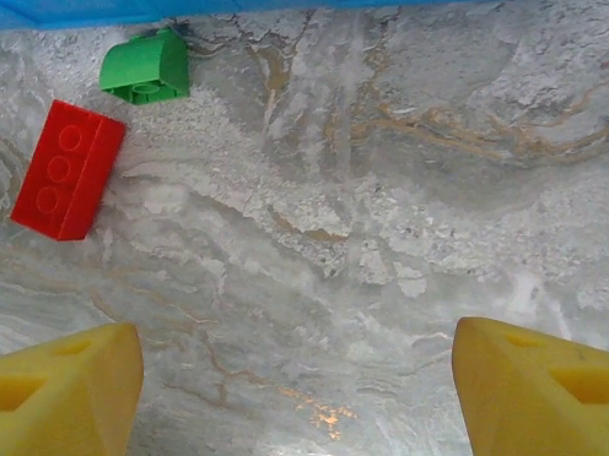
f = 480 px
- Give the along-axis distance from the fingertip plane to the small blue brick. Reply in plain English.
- I can't find the small blue brick in this picture.
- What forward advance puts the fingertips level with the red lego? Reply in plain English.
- The forward offset of the red lego from the gripper's fingertips along the tool axis is 5.6 inches.
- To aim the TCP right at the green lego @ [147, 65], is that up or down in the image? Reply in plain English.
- To face the green lego @ [147, 65] head-on, the arm should shift in its camera frame up.
